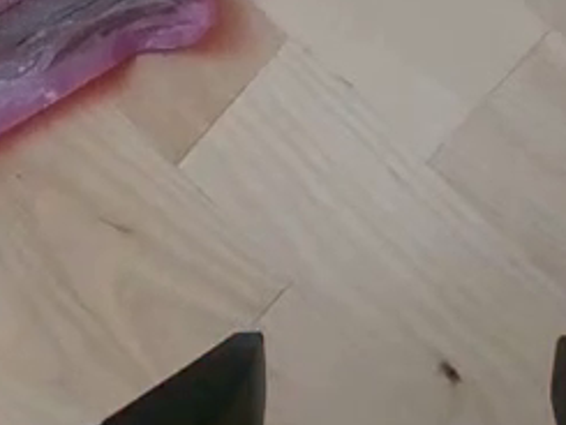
<question>Is distance camera to the surface at (x=440, y=95) smaller than 0.083 metres? Return a boolean.</question>
<answer>false</answer>
<question>Estimate depth: the surface at (x=51, y=15). Reply in plain English.</question>
<answer>The surface at (x=51, y=15) sits about 0.223 metres away.</answer>
<question>Tell me how far into the scene the surface at (x=185, y=276) sits, measured from the camera. Reply in plain English.</question>
<answer>Roughly 0.206 metres.</answer>
<question>Find the distance between the surface at (x=486, y=370) and the camera. Reply in plain English.</question>
<answer>About 0.181 metres from the camera.</answer>
<question>Checking: how far is the surface at (x=33, y=179) from my camera right now? Reply in plain English.</question>
<answer>It's about 0.222 metres away.</answer>
